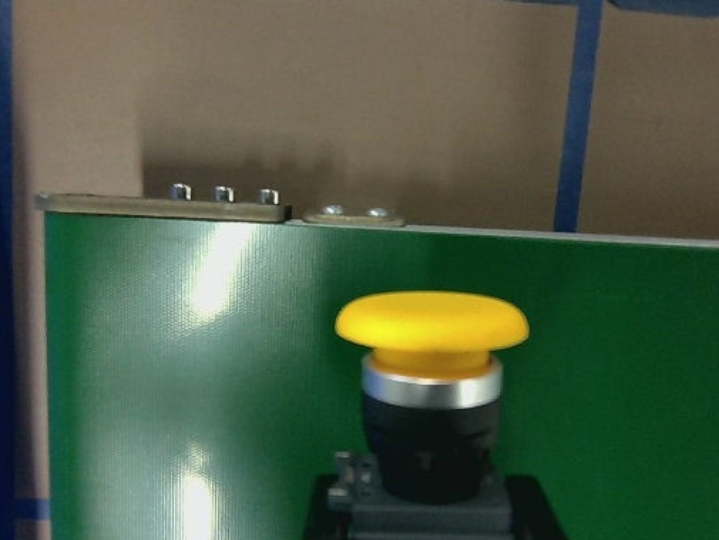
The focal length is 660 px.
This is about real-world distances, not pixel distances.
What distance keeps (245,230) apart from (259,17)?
4.71 inches

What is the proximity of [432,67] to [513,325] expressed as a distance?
0.536ft

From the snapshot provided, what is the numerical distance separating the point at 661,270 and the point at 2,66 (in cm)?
27.1

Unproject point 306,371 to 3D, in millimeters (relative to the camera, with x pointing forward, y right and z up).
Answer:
(210, -17, -32)

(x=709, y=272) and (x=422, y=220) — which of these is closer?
(x=709, y=272)

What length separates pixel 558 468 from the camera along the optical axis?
0.213 meters

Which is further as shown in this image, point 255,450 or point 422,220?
point 422,220

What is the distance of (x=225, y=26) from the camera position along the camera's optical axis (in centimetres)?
27.8

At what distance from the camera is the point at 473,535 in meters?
0.130

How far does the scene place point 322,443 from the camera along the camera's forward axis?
0.698 ft

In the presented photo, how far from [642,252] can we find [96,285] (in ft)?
0.560

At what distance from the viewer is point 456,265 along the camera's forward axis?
0.673 ft

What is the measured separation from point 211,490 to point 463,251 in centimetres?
11.2

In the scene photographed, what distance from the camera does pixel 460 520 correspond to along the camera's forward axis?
131 millimetres

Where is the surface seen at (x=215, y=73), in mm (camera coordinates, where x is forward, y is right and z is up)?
(281, -61, 83)

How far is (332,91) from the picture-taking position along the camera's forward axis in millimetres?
281

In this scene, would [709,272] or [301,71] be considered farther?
[301,71]

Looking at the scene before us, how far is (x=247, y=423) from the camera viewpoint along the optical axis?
0.698 feet

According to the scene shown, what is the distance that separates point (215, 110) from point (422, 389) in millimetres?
187

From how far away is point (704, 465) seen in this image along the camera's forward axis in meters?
0.212

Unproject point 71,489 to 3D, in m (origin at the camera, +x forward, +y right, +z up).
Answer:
(0.217, -0.093, -0.071)
